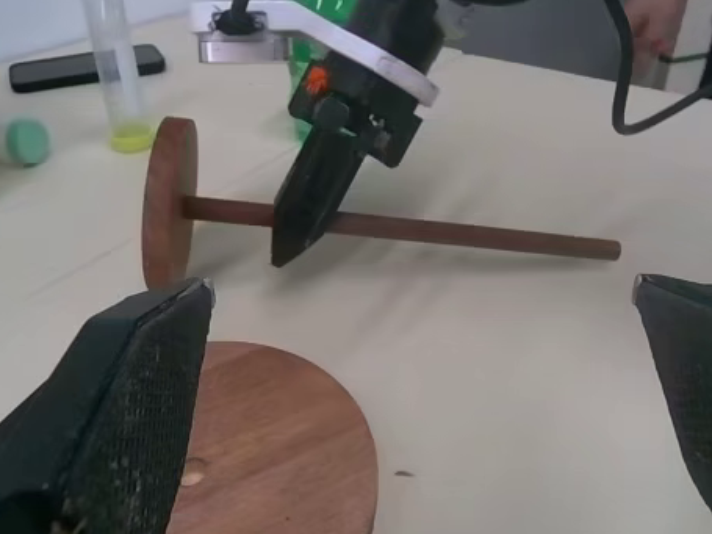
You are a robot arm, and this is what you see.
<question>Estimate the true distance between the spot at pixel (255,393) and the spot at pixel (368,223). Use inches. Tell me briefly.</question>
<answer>About 4.1 in.</answer>
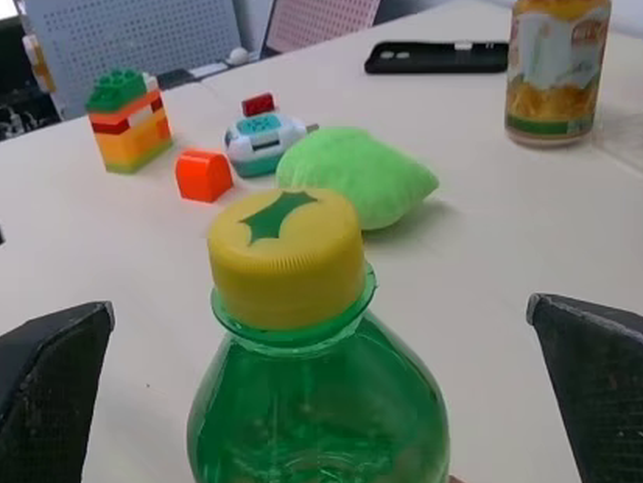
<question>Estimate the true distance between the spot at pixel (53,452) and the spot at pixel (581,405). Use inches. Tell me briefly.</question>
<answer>About 2.9 in.</answer>
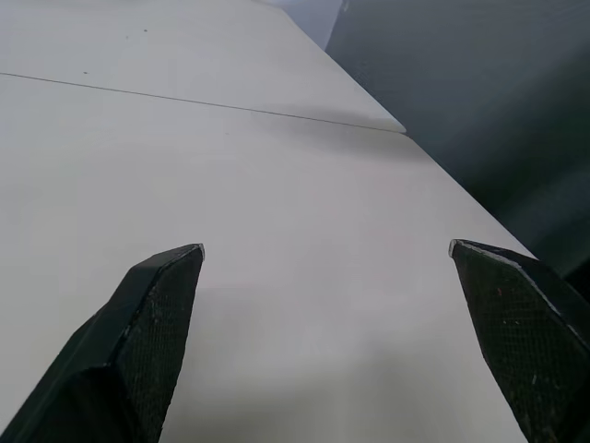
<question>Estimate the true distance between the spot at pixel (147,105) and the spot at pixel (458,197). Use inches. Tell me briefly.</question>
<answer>About 10.0 in.</answer>
